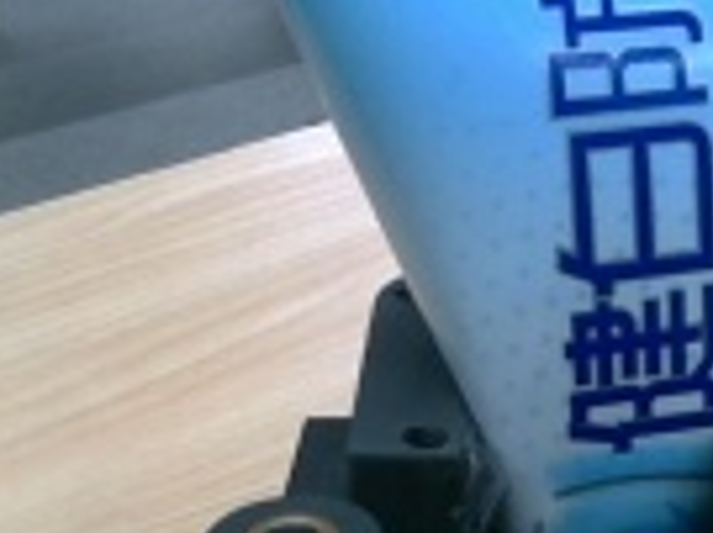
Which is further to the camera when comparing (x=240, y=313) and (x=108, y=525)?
(x=240, y=313)

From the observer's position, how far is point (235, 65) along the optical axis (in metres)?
1.873

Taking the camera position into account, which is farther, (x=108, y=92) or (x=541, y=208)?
(x=108, y=92)

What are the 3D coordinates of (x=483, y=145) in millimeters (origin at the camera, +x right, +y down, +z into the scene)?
(9, -8, 77)

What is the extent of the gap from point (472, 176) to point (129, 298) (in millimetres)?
338

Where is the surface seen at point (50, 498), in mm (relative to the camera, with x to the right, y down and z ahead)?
(-85, 66, 332)

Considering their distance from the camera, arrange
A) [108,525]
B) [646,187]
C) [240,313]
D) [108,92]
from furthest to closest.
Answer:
[108,92] > [240,313] > [108,525] > [646,187]

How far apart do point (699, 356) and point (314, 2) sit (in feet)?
0.120

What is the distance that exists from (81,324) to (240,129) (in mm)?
1335

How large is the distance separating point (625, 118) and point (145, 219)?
0.381 m

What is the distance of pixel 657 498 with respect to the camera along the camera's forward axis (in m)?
0.083

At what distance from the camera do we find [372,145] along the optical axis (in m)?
0.080

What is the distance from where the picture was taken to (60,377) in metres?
0.373

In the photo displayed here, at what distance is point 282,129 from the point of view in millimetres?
1700

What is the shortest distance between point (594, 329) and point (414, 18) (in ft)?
0.081

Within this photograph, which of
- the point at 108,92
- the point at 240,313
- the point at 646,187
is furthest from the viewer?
the point at 108,92

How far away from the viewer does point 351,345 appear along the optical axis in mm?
375

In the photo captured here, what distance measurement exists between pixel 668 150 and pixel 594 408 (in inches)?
0.76

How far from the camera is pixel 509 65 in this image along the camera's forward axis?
0.075 meters

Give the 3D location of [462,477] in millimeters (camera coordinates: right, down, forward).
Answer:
(7, 14, 78)

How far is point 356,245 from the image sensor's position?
1.377 feet

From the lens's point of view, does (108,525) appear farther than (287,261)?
No

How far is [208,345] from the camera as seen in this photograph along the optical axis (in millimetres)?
380
